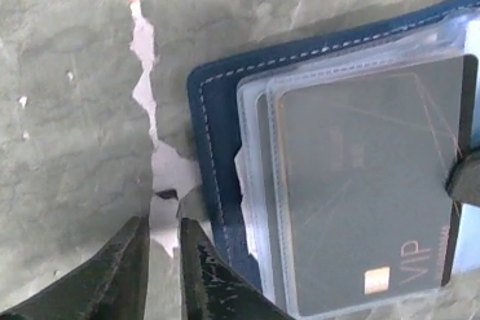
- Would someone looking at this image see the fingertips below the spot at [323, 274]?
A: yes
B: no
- B
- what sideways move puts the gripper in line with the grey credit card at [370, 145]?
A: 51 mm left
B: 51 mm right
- B
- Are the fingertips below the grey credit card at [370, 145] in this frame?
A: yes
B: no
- A
